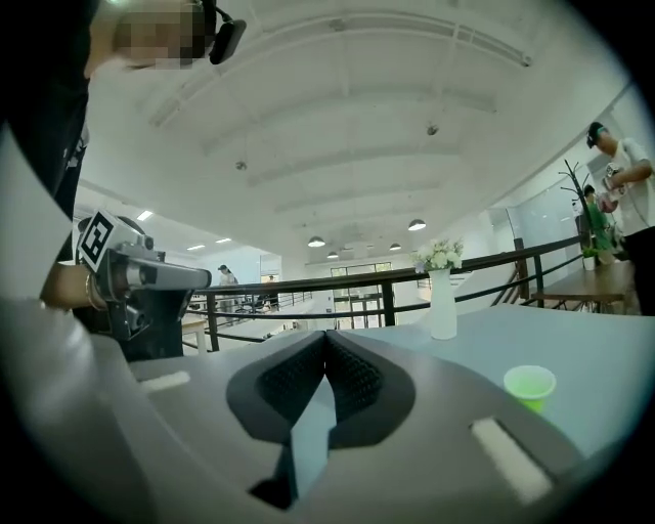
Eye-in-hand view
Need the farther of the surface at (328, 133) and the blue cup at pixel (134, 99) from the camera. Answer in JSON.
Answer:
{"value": null}
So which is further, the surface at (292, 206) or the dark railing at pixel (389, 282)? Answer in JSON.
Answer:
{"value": "surface at (292, 206)"}
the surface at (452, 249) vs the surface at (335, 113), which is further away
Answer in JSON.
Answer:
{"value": "surface at (335, 113)"}
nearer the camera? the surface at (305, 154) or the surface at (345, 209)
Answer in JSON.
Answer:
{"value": "surface at (305, 154)"}
